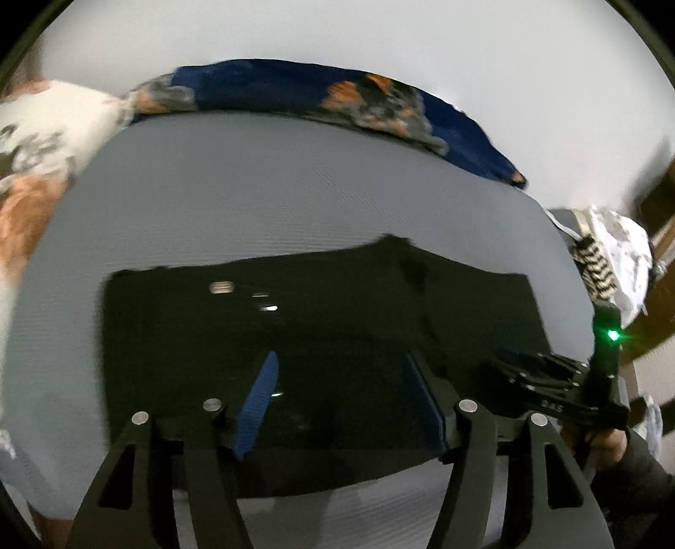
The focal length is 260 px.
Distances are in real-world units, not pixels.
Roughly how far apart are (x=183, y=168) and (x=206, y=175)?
0.142ft

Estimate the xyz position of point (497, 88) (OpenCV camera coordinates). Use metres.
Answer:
(0.401, -0.495, 0.424)

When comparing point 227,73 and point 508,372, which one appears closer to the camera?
point 508,372

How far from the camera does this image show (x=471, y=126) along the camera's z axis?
0.483m

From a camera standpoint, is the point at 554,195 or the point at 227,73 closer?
the point at 227,73

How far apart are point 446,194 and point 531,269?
0.227 metres

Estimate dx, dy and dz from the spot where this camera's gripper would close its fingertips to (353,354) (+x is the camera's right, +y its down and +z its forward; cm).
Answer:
(1.3, 2.7, 9.2)

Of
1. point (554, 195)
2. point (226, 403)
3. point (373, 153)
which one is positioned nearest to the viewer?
point (226, 403)

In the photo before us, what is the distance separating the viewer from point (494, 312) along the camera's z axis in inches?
12.03

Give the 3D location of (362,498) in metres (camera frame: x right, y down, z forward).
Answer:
(0.019, 0.172, 0.157)

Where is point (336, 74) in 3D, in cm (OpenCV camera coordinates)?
(-0.4, -39.4, 37.3)

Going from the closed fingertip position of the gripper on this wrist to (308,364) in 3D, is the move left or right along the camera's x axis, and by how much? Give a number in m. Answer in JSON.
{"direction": "left", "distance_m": 0.025}

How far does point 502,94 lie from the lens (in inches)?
17.16

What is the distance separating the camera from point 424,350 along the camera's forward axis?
24.6cm

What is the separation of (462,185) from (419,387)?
51.4cm

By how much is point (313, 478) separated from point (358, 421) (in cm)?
6.1

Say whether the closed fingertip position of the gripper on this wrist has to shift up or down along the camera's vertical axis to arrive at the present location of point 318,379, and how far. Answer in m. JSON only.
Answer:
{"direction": "down", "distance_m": 0.042}

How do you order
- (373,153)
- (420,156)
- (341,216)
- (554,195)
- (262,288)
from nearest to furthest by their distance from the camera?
(262,288), (341,216), (373,153), (420,156), (554,195)

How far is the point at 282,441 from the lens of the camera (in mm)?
166

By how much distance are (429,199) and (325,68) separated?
32.1 cm

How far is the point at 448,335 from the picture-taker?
0.264m

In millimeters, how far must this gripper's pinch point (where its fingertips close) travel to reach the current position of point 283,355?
88

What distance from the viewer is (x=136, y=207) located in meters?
0.233

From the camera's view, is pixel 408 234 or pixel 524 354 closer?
pixel 524 354

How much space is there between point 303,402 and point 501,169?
2.341ft

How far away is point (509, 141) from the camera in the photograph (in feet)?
1.826

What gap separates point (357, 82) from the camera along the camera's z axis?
385 mm
